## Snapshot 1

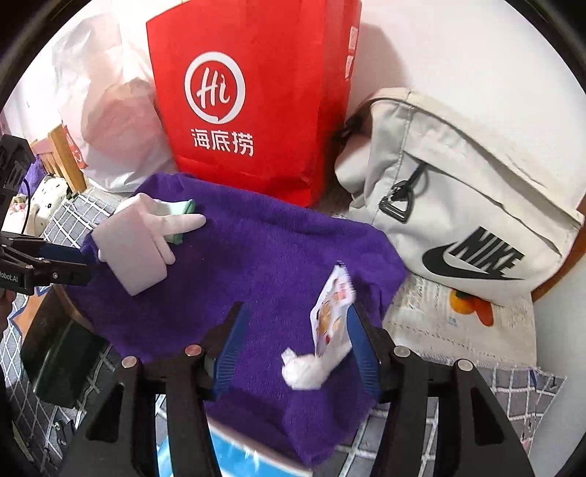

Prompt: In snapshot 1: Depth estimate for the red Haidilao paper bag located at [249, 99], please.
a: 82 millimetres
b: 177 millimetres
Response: b

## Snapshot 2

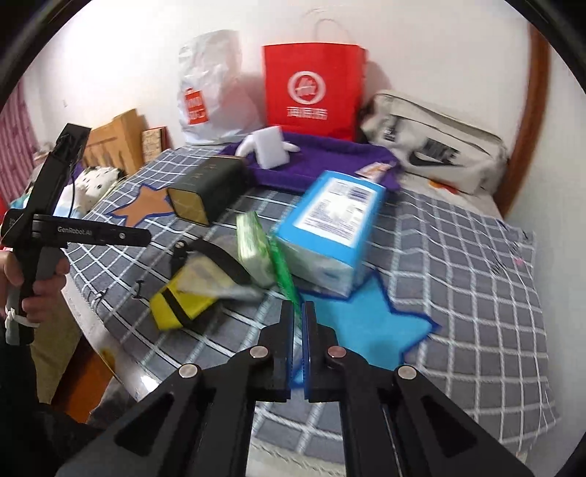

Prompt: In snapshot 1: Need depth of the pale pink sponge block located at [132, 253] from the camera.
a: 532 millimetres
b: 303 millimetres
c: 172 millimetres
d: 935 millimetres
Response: c

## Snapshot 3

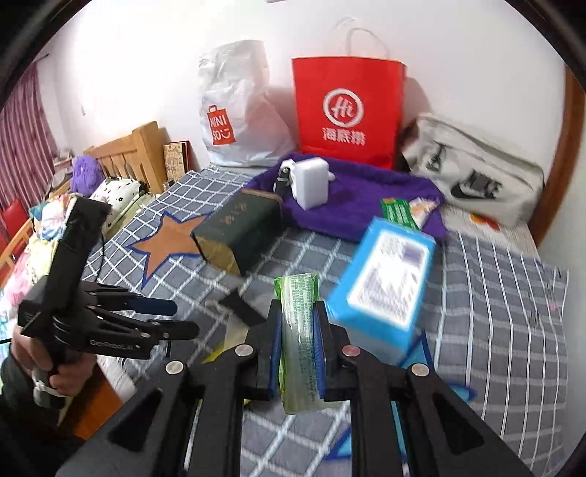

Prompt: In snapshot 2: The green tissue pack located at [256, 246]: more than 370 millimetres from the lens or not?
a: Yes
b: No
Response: b

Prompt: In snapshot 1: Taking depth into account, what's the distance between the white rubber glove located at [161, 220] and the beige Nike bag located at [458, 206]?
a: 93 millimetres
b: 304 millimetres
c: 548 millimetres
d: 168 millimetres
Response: b

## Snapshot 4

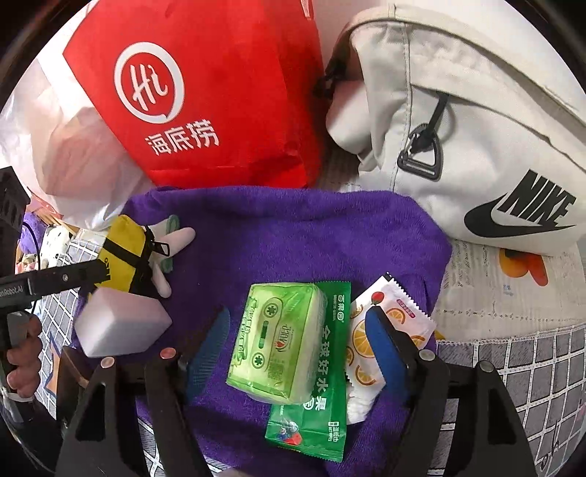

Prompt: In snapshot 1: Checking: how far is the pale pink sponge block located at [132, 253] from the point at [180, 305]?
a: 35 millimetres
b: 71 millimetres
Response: b

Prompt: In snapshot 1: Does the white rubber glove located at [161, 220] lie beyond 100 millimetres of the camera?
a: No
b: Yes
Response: b

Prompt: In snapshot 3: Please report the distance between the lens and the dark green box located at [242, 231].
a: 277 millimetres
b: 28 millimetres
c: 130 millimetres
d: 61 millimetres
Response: a

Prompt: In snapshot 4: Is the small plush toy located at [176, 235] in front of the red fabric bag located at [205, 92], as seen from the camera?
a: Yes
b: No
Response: b

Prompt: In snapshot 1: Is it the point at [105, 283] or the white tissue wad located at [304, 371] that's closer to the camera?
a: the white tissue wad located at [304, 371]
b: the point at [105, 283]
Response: a

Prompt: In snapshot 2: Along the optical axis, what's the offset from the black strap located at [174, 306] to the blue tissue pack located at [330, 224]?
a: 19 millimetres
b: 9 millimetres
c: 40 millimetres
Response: c

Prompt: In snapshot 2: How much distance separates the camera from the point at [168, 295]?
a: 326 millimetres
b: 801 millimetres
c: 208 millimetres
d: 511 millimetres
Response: c

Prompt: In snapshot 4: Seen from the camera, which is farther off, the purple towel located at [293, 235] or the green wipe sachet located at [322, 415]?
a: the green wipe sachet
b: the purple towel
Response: b

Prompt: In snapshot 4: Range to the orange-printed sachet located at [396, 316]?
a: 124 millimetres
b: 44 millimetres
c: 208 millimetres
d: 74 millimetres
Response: a

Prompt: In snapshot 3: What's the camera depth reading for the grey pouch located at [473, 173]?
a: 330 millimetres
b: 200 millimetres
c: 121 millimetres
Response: a

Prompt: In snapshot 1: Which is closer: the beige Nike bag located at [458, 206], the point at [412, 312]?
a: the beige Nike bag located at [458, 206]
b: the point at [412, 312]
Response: a

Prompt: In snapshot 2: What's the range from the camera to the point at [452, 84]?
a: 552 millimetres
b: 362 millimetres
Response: b

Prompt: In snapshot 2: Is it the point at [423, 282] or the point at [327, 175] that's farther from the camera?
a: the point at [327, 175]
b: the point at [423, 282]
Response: a

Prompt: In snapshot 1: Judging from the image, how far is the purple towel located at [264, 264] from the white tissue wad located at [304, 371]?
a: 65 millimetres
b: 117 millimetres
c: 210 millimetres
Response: b

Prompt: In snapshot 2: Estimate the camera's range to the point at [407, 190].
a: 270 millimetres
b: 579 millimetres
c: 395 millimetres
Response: c

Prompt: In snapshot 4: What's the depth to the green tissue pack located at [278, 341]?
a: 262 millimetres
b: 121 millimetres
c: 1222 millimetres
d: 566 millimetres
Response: b

